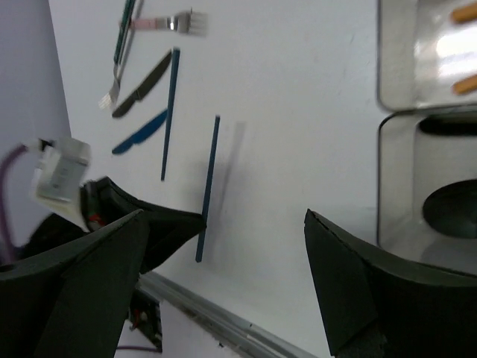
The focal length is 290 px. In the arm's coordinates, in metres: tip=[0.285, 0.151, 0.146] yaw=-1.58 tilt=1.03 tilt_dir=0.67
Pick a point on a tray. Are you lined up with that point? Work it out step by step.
Tray: pixel (399, 86)
Where the gripper would land, going straight down: (345, 187)
Gap right in the picture ≈ 0.036 m
Gap up in the picture ≈ 0.075 m
Picture right, in the arm's axes = (cos(yaw), sin(yaw)) = (cos(-1.58), sin(-1.58)) = (-0.009, -1.000)
Picture up, in the arm's axes = (-sin(yaw), cos(yaw)) = (1.000, -0.009)
Move = gap right × picture right + gap up × picture up = 0.036 × (-0.009, -1.000) + 0.075 × (1.000, -0.009) = (0.075, -0.037) m
Goal = tip + move = (0.285, 0.151) + (0.075, -0.037) = (0.360, 0.114) m
Distance to move = √(0.075² + (-0.037)²) = 0.084 m
Lined up (within 0.02 m)? 0.084 ≥ 0.02, so no
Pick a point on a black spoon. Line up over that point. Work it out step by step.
Black spoon: pixel (451, 209)
Where the gripper would land, going straight down: (345, 187)
Gap right in the picture ≈ 0.077 m
Gap up in the picture ≈ 0.000 m
Picture right, in the arm's axes = (cos(yaw), sin(yaw)) = (cos(-1.58), sin(-1.58)) = (-0.009, -1.000)
Picture up, in the arm's axes = (-sin(yaw), cos(yaw)) = (1.000, -0.009)
Move = gap right × picture right + gap up × picture up = 0.077 × (-0.009, -1.000) + 0.000 × (1.000, -0.009) = (-0.001, -0.077) m
Goal = tip + move = (0.285, 0.151) + (-0.001, -0.077) = (0.284, 0.074) m
Distance to move = √((-0.001)² + (-0.077)²) = 0.077 m
Lined up to begin with (within 0.02 m)? 0.077 ≥ 0.02, so no
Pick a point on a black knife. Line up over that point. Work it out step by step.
Black knife: pixel (142, 85)
Where the gripper would land, going straight down: (345, 187)
Gap right in the picture ≈ -0.321 m
Gap up in the picture ≈ 0.117 m
Picture right, in the arm's axes = (cos(yaw), sin(yaw)) = (cos(-1.58), sin(-1.58)) = (-0.009, -1.000)
Picture up, in the arm's axes = (-sin(yaw), cos(yaw)) = (1.000, -0.009)
Move = gap right × picture right + gap up × picture up = -0.321 × (-0.009, -1.000) + 0.117 × (1.000, -0.009) = (0.120, 0.320) m
Goal = tip + move = (0.285, 0.151) + (0.120, 0.320) = (0.405, 0.471) m
Distance to move = √(0.120² + 0.320²) = 0.342 m
Lined up to begin with (within 0.02 m)? 0.342 ≥ 0.02, so no
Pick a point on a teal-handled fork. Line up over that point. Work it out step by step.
Teal-handled fork: pixel (120, 52)
Where the gripper would land, going straight down: (345, 187)
Gap right in the picture ≈ -0.366 m
Gap up in the picture ≈ 0.172 m
Picture right, in the arm's axes = (cos(yaw), sin(yaw)) = (cos(-1.58), sin(-1.58)) = (-0.009, -1.000)
Picture up, in the arm's axes = (-sin(yaw), cos(yaw)) = (1.000, -0.009)
Move = gap right × picture right + gap up × picture up = -0.366 × (-0.009, -1.000) + 0.172 × (1.000, -0.009) = (0.175, 0.364) m
Goal = tip + move = (0.285, 0.151) + (0.175, 0.364) = (0.460, 0.515) m
Distance to move = √(0.175² + 0.364²) = 0.404 m
Lined up to begin with (within 0.02 m)? 0.404 ≥ 0.02, so no
